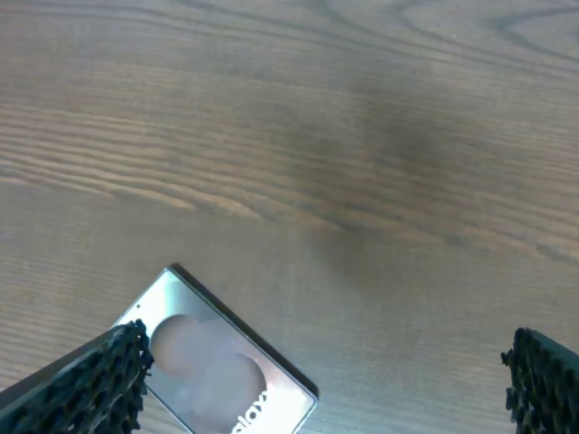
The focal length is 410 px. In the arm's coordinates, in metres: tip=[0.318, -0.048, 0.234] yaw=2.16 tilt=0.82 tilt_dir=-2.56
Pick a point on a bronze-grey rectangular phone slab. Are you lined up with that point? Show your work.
Bronze-grey rectangular phone slab: at (229, 388)
Going straight down, the gripper lands at: (331, 358)
Error right in the picture ≈ -0.077 m
Error up in the picture ≈ -0.022 m
Picture right, in the arm's axes = (cos(yaw), sin(yaw)) = (cos(2.16), sin(2.16)) = (-0.556, 0.831)
Picture up, in the arm's axes = (-sin(yaw), cos(yaw)) = (-0.831, -0.556)
Move = error right × picture right + error up × picture up = -0.077 × (-0.556, 0.831) + (-0.022) × (-0.831, -0.556) = (0.061, -0.052) m
Goal = tip + move = (0.318, -0.048) + (0.061, -0.052) = (0.379, -0.100) m
Length of the move = √(0.061² + (-0.052)²) = 0.080 m
Lined up (within 0.02 m)? 0.080 ≥ 0.02, so no
